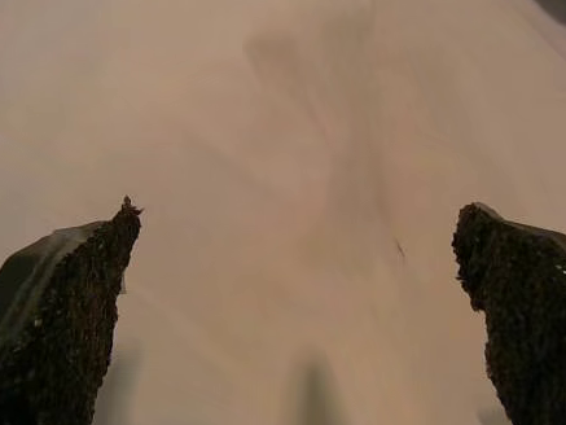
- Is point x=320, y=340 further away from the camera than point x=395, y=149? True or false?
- false
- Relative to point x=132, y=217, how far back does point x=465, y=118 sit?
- 302 millimetres
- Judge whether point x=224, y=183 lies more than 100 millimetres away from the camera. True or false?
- true
